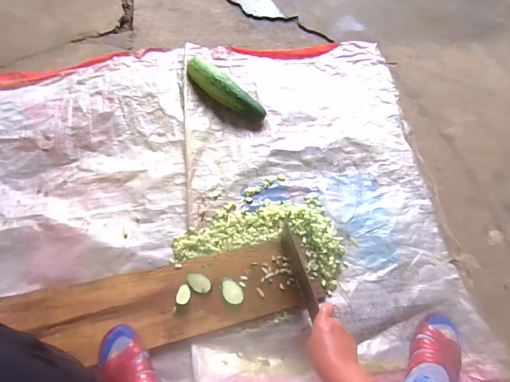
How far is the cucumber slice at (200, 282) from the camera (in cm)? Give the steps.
Edges: (187, 283), (211, 283)
Actual span ≈ 4.7 cm
Span in pixels = 211 - 187 = 24 px
Focal length ≈ 330 px
Distance = focal length × actual span / span in pixels = 330 × 4.7 / 24 = 64.6 cm
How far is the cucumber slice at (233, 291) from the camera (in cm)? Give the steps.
Edges: (232, 279), (232, 304)
Actual span ≈ 5.0 cm
Span in pixels = 304 - 279 = 25 px
Distance = focal length × actual span / span in pixels = 330 × 5.0 / 25 = 66.0 cm
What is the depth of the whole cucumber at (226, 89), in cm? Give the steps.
Edges: (187, 61), (263, 119)
Actual span ≈ 24.8 cm
Span in pixels = √((263 - 187)² + (119 - 61)²) = 96 px
Distance = focal length × actual span / span in pixels = 330 × 24.8 / 96 = 85.2 cm
